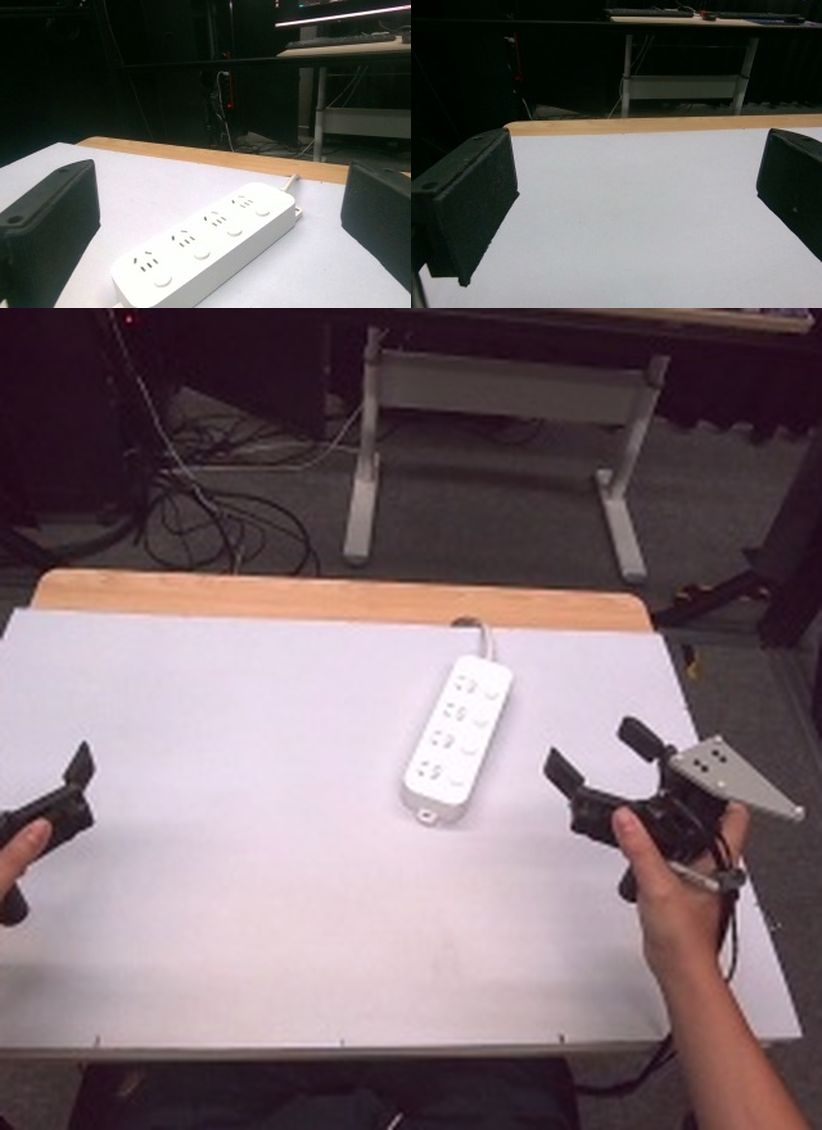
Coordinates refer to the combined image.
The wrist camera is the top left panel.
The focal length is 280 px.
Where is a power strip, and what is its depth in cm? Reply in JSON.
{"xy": [206, 248], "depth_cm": 25.4}
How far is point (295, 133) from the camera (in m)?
1.69
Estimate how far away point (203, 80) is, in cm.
179.4
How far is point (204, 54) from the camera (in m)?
1.78
